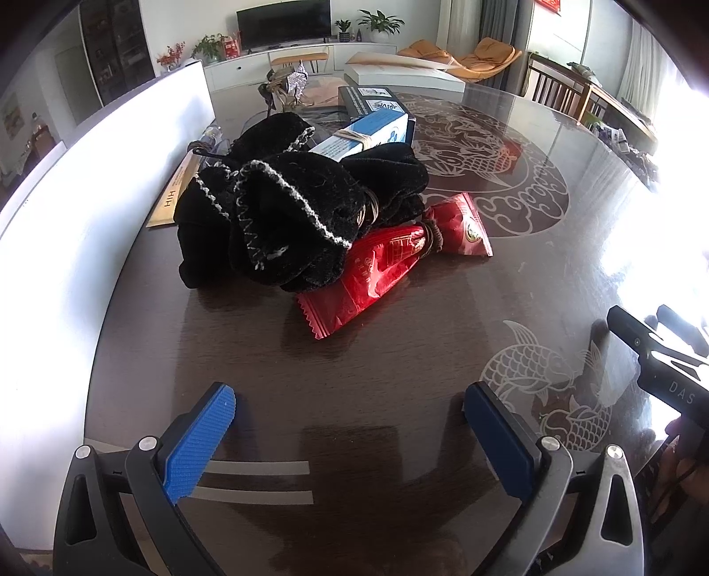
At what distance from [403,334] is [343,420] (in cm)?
5.0

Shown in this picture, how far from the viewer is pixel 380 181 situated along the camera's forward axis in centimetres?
11.0

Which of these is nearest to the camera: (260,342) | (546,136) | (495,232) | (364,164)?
(364,164)

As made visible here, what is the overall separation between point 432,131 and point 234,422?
32.1 cm

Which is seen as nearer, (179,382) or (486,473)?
(486,473)

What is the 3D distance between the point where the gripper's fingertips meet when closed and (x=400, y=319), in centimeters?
4.0

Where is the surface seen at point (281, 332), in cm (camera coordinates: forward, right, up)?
(13.3, -3.3, -1.2)

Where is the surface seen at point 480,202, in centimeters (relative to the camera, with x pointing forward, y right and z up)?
(18.4, 10.4, 8.2)

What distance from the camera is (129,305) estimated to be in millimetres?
142

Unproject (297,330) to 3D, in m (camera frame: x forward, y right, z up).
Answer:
(0.133, -0.024, -0.011)

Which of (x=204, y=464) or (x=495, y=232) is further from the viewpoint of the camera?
(x=495, y=232)

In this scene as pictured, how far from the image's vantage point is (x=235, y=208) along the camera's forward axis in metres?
0.087

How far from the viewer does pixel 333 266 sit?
0.109 m

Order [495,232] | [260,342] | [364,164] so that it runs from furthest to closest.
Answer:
[495,232] > [260,342] > [364,164]

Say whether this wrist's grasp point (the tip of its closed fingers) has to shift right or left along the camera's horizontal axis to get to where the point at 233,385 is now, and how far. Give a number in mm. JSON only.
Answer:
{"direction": "left", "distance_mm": 54}

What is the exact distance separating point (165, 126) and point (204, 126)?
0.342 feet

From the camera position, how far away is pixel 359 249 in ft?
0.397

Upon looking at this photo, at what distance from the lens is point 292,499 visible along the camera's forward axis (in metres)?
0.094

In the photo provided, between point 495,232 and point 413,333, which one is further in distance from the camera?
point 495,232

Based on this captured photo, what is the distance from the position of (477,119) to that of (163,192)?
39.4cm

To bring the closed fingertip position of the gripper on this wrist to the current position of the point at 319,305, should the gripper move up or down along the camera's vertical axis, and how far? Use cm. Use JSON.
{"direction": "up", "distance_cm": 3.6}

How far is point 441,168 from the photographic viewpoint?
0.675 ft

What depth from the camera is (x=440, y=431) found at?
0.352ft

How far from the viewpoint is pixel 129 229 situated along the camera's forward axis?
0.531ft

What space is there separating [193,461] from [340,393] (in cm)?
6.9

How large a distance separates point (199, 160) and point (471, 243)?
245mm

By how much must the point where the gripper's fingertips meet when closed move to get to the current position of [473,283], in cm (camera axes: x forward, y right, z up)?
(1.5, 7.3, 4.9)
